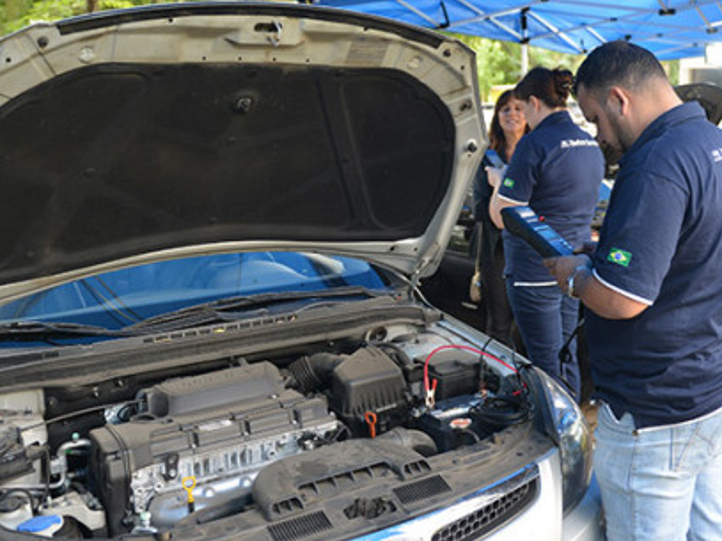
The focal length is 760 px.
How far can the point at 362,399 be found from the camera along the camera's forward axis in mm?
2663

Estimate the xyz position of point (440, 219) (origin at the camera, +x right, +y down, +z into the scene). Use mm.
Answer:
(352, -227, 3294)

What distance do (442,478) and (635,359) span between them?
2.11 feet

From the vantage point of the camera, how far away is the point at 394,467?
2184 mm

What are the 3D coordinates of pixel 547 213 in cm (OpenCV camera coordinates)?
(99, -30, 397)

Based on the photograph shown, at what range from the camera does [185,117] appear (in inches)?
104

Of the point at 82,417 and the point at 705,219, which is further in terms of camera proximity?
the point at 82,417

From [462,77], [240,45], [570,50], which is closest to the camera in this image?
[240,45]

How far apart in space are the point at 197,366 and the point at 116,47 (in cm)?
112

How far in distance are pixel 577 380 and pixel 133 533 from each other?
2913 millimetres

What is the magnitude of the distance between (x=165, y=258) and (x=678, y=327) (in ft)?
6.19

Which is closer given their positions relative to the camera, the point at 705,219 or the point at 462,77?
the point at 705,219

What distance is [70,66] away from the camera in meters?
2.22

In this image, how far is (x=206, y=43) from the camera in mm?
2361

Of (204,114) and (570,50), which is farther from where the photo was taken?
(570,50)

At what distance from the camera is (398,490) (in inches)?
81.9

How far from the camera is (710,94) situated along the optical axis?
19.1 feet

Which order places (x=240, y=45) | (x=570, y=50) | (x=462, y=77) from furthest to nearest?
1. (x=570, y=50)
2. (x=462, y=77)
3. (x=240, y=45)

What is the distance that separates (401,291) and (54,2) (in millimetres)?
14054

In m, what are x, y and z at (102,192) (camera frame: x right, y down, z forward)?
(-0.91, -0.28, 2.71)

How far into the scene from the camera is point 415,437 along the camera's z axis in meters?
2.52

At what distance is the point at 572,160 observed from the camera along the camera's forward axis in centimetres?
388

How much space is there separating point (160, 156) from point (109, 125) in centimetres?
24
